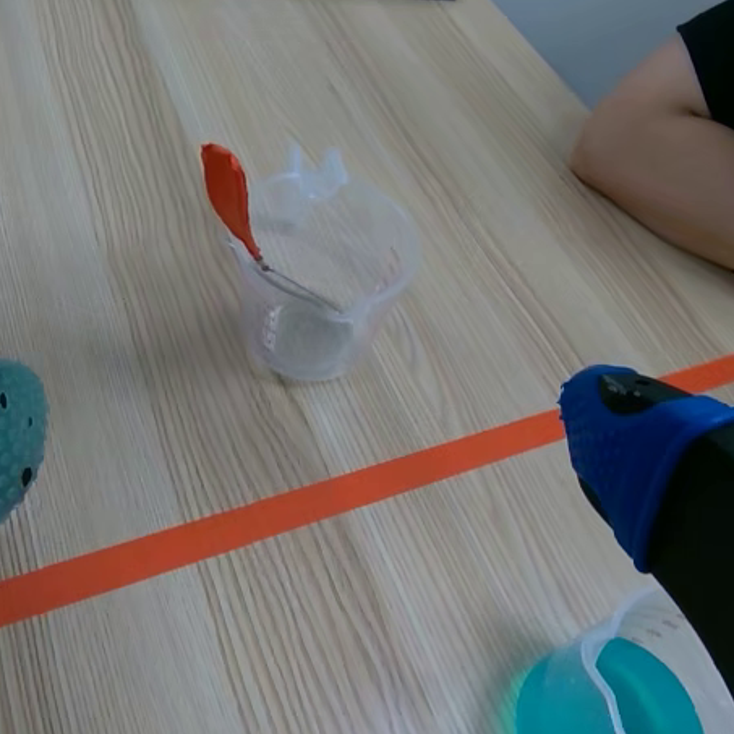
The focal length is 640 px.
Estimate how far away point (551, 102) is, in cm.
61.4
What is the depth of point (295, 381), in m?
0.370
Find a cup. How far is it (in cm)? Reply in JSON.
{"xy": [331, 232], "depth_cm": 44.6}
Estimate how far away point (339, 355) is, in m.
0.348
